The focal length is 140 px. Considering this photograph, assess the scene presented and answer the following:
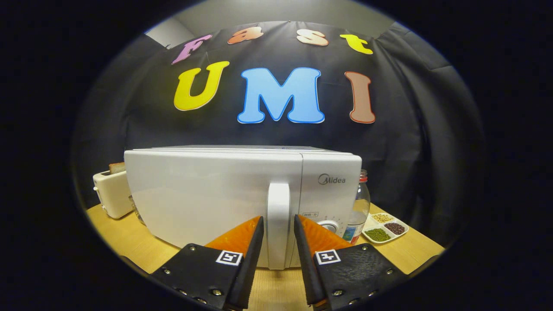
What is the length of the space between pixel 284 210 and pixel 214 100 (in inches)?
23.12

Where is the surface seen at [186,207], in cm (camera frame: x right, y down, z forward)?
(-12.1, 6.9, 14.4)

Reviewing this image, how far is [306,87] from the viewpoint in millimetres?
483

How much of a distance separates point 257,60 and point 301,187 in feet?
2.164

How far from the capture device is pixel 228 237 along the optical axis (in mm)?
94

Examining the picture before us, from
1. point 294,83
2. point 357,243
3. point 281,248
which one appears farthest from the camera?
point 294,83

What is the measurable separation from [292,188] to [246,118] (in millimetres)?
453

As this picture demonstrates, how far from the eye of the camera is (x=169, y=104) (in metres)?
0.493

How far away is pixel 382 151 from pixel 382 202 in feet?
0.924

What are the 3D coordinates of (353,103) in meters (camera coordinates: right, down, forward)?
(0.306, -0.279, 0.490)

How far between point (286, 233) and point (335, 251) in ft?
0.195

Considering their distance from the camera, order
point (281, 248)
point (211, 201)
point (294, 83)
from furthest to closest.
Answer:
point (294, 83)
point (211, 201)
point (281, 248)

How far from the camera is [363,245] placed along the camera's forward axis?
66 mm

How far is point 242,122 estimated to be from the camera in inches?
20.15

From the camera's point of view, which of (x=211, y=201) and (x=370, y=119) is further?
(x=370, y=119)

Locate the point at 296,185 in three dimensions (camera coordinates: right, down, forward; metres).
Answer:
(0.016, 0.028, 0.138)

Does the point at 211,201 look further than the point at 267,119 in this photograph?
No

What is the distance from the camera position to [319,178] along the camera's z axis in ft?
0.450

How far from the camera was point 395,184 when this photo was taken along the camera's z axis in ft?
1.660

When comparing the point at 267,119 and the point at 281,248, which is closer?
the point at 281,248

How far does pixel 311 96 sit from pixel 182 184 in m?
0.528

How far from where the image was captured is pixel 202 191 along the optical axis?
140mm

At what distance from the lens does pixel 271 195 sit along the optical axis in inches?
4.79
